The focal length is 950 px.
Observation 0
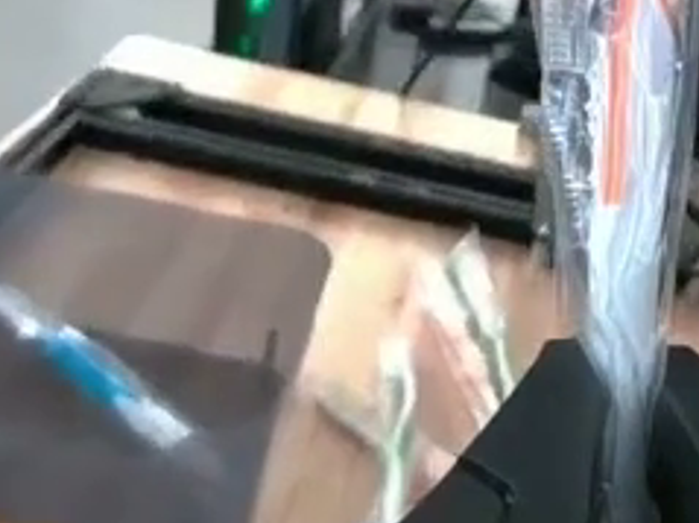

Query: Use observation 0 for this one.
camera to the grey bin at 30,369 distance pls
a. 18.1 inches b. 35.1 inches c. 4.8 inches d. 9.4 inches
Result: a.
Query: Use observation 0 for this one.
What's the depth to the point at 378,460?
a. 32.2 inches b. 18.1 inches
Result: b.
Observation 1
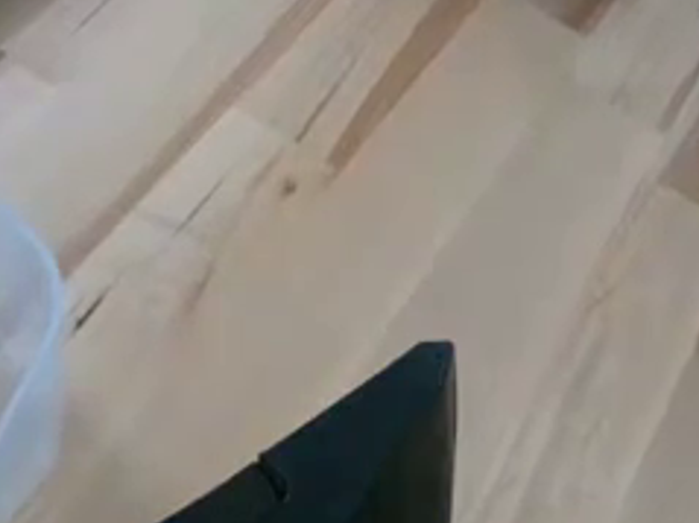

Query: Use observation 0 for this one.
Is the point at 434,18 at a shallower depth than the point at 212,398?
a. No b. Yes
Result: a.
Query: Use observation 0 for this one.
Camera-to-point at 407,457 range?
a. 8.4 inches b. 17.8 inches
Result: b.
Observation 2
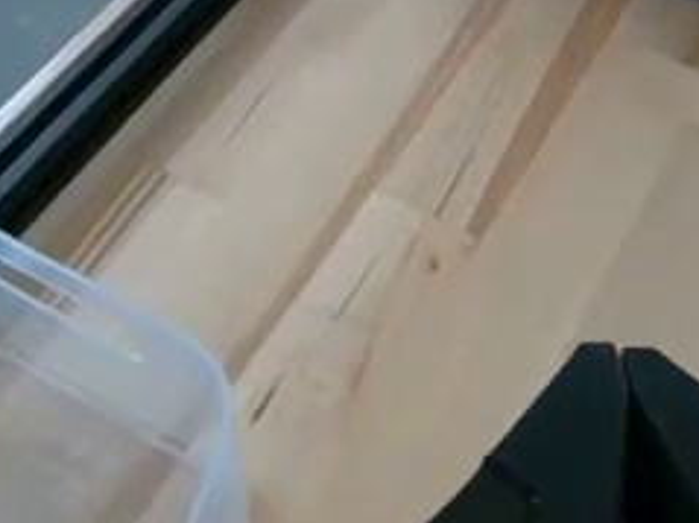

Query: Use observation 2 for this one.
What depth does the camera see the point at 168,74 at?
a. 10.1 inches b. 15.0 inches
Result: b.
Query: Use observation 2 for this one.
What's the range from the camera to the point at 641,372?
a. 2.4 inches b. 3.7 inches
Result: b.
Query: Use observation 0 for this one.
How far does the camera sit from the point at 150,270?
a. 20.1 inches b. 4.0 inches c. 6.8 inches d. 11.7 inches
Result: a.
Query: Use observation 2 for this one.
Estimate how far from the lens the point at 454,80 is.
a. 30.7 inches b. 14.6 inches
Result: b.
